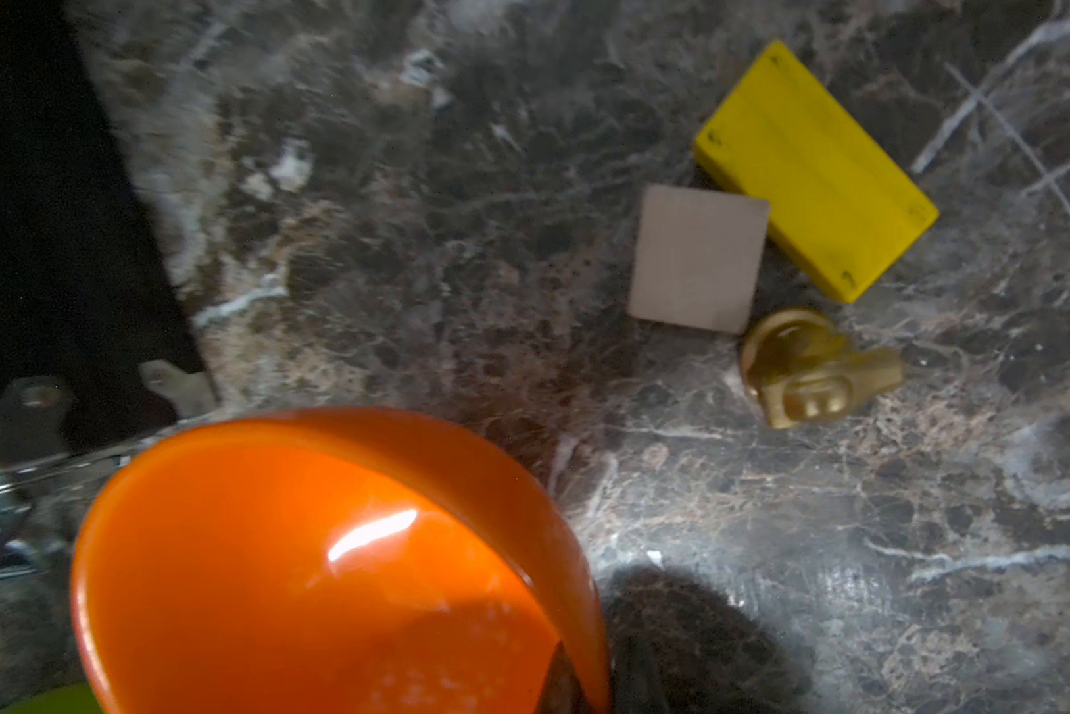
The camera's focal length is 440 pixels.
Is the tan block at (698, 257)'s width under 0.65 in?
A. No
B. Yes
A
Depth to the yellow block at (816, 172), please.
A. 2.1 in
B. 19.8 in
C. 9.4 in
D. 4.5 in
D
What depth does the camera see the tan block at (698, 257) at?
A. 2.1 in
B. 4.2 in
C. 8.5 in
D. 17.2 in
B
